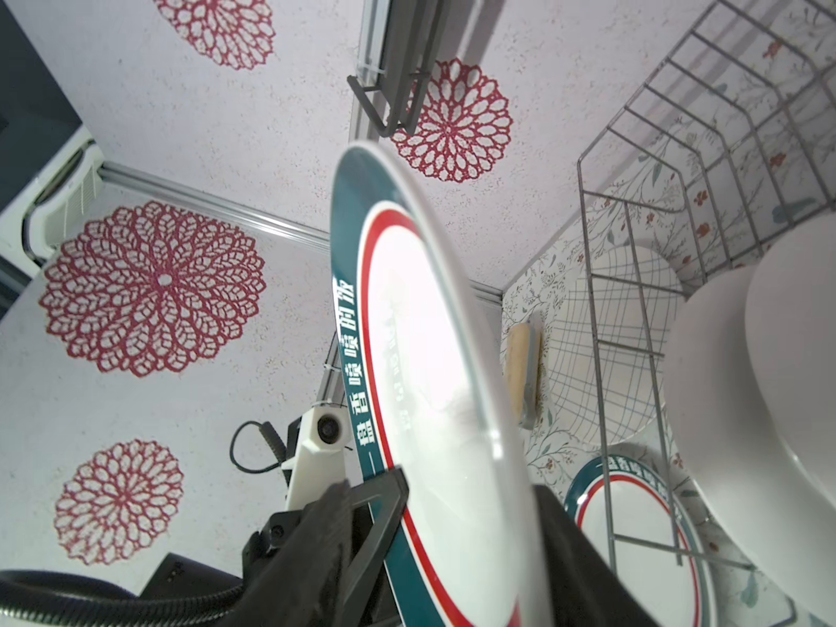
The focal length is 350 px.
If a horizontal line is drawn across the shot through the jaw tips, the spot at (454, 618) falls below it.
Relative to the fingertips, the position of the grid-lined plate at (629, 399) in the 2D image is higher.
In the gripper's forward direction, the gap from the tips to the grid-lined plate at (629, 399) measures 265mm.
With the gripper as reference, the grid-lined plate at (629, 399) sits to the right.
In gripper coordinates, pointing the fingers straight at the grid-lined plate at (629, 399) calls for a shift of 232mm right and 196mm down.
